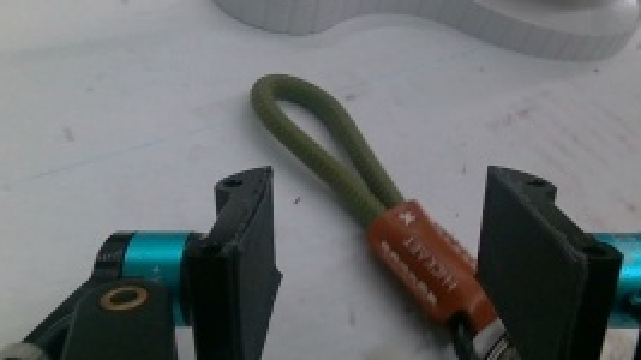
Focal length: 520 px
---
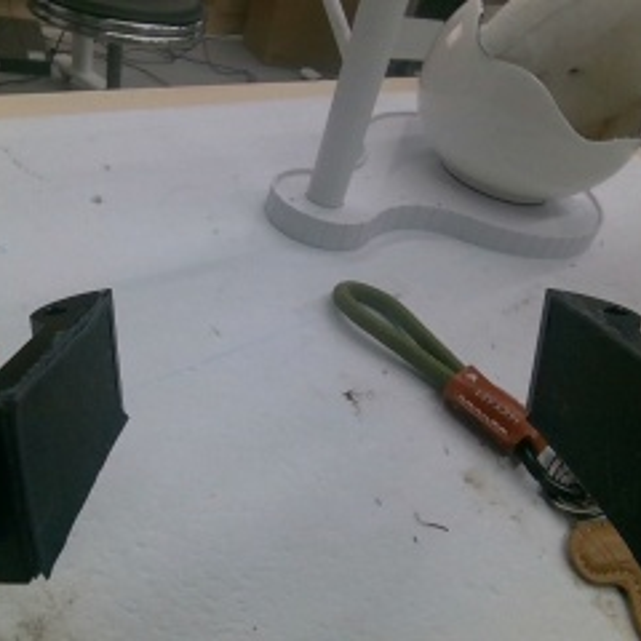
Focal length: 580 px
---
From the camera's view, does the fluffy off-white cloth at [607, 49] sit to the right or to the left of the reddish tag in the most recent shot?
Right
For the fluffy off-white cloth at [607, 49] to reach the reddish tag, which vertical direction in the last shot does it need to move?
Down
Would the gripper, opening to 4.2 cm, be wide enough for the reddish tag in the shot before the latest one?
Yes
